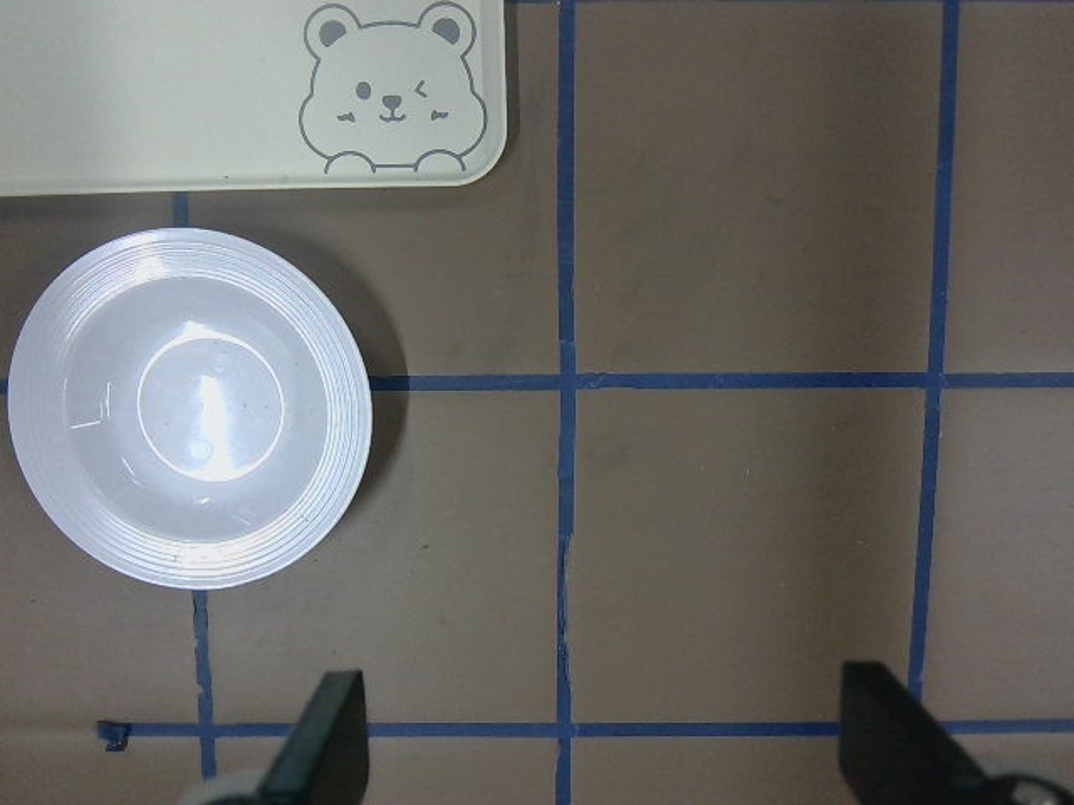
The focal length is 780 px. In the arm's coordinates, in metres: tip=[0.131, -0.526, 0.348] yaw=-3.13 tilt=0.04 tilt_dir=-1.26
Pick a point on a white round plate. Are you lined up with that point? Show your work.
White round plate: pixel (192, 410)
Spot straight below the gripper: (567, 460)
Error right in the image ≈ -0.240 m
Error up in the image ≈ 0.037 m
Image right, in the arm's axes = (cos(yaw), sin(yaw)) = (cos(-3.13), sin(-3.13)) = (-1.000, -0.012)
Image up, in the arm's axes = (-sin(yaw), cos(yaw)) = (0.012, -1.000)
Move = error right × image right + error up × image up = -0.240 × (-1.000, -0.012) + 0.037 × (0.012, -1.000) = (0.240, -0.034) m
New position = tip + move = (0.131, -0.526) + (0.240, -0.034) = (0.371, -0.560) m
Distance to move = √(0.240² + (-0.034)²) = 0.242 m
Lined up (within 0.02 m)? 0.242 ≥ 0.02, so no
